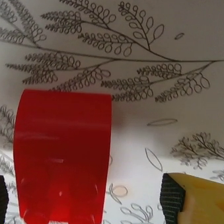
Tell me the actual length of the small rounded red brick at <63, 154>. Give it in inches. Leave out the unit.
1.9
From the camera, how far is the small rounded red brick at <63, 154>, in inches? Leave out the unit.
3.3
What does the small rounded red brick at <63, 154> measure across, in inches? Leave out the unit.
1.2
